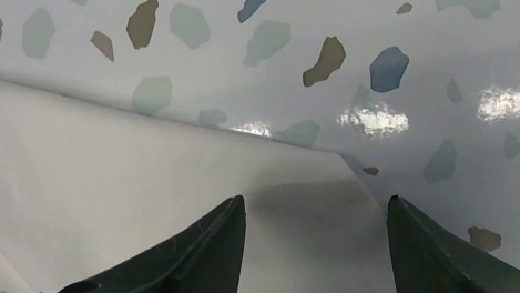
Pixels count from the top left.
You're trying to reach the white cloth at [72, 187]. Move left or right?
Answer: left
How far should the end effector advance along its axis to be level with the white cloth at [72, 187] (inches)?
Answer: Close to 1.0 in.
